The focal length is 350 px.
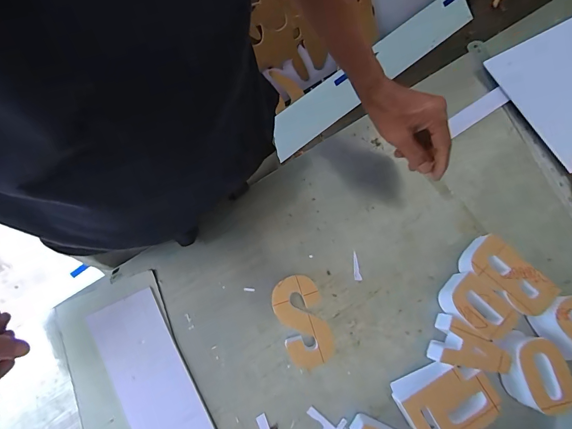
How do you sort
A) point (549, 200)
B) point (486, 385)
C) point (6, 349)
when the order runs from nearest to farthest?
point (6, 349)
point (486, 385)
point (549, 200)

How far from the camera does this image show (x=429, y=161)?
0.45 meters

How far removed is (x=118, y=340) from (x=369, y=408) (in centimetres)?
34.3

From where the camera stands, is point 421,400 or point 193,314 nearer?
point 421,400

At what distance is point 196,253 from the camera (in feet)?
1.66

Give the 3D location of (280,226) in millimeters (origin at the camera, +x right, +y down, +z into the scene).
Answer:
(-8, 18, 523)

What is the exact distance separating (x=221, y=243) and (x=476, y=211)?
1.243ft

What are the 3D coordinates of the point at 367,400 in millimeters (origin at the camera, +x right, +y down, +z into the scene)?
(106, 244, 460)

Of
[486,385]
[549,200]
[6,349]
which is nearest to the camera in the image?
[6,349]

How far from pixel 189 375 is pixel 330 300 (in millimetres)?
212

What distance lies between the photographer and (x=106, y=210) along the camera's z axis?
298mm

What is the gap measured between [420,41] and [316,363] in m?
1.50

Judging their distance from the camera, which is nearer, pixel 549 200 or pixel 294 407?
pixel 294 407

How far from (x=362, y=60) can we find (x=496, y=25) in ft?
4.94

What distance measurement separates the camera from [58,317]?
0.48 meters

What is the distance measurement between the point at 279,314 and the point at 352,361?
12.4 cm

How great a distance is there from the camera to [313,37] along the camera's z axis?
4.046ft

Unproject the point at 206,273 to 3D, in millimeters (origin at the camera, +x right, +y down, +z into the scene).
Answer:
(-113, 84, 501)

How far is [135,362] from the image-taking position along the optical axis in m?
0.46

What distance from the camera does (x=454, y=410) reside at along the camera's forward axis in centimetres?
42.0

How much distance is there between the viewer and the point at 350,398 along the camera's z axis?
0.46 m

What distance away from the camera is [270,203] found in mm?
532

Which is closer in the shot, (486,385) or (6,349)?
(6,349)
